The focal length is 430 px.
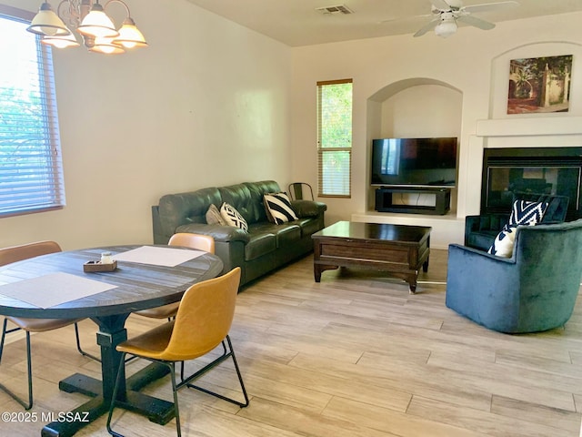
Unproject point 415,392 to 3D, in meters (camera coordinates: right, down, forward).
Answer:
(0.70, 0.98, 2.44)

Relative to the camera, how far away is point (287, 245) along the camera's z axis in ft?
15.9

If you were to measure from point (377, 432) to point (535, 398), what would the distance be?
966mm

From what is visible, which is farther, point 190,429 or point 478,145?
point 478,145

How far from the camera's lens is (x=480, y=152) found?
18.8ft

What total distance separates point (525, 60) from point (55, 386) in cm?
598

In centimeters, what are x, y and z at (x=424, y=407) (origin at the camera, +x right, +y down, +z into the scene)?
(71, 100, 230)

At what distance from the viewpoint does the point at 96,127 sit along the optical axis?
3664mm

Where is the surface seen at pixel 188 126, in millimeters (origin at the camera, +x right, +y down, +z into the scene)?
(-1114, -1005, 4707)

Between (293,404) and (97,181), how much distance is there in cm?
253

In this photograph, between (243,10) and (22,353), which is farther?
(243,10)

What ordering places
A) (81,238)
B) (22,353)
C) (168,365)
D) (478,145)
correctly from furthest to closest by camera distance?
(478,145), (81,238), (22,353), (168,365)

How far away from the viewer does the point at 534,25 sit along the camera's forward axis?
5.24m

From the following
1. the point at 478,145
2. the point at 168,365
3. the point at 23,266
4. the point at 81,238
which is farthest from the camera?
the point at 478,145

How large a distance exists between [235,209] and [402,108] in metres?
3.39

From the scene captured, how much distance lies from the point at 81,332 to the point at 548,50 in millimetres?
5927

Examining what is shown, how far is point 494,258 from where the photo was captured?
318 cm

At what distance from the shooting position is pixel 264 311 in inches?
144

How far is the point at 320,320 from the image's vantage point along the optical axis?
3.49 m

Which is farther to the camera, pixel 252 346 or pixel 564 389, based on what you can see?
pixel 252 346

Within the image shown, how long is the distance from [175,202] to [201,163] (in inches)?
34.7

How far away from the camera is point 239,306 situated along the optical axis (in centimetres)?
380

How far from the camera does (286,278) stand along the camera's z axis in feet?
15.2
